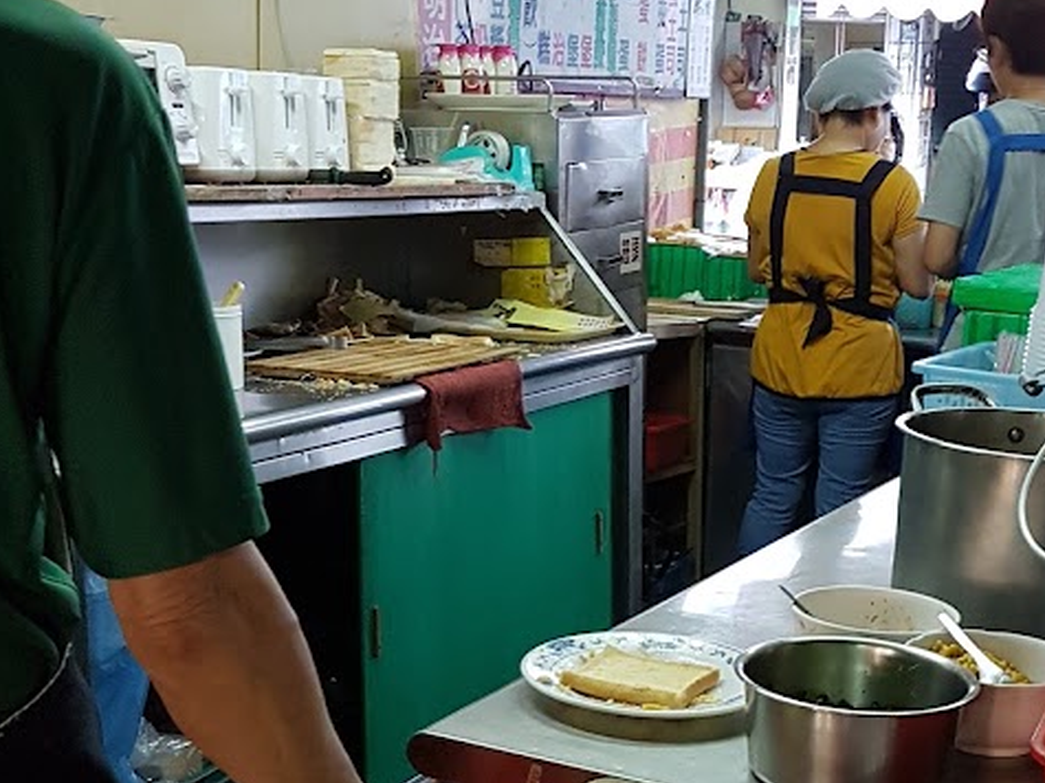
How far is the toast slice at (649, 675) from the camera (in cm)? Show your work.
Edge pixels: (565, 667), (707, 696)
True size: about 17.4 cm
Apparent size = sqrt((707 - 565)^2 + (696 - 667)^2) = 145 px
Focal length: about 1580 px
Distance = focal length * true size / apparent size = 1580 * 17.4 / 145 = 189.6 cm
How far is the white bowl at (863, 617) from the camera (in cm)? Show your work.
Edge pixels: (792, 595), (953, 616)
True size: about 22.2 cm
Apparent size = sqrt((953 - 792)^2 + (616 - 595)^2) = 162 px
Distance = focal length * true size / apparent size = 1580 * 22.2 / 162 = 216.5 cm
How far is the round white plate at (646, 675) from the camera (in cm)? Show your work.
Edge pixels: (520, 673), (743, 685)
True size: about 28.2 cm
Apparent size = sqrt((743 - 520)^2 + (685 - 673)^2) = 223 px
Distance = focal length * true size / apparent size = 1580 * 28.2 / 223 = 199.8 cm
